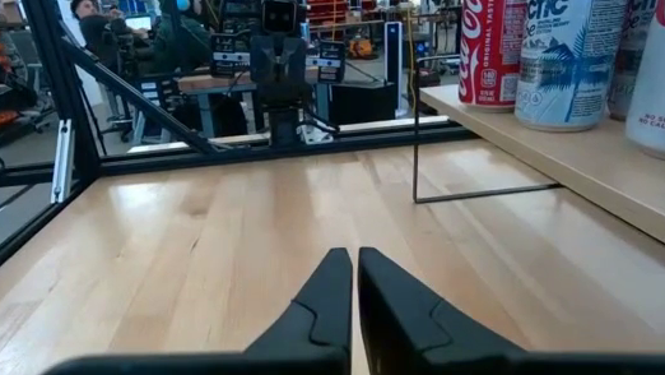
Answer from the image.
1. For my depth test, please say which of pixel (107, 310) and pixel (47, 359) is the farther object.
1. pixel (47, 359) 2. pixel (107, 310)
2
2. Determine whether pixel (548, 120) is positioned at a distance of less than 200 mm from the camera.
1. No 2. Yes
1
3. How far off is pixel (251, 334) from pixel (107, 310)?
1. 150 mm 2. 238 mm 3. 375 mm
1
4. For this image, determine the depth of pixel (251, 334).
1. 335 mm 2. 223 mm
1
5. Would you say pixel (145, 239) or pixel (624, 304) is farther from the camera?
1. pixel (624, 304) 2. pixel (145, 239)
2
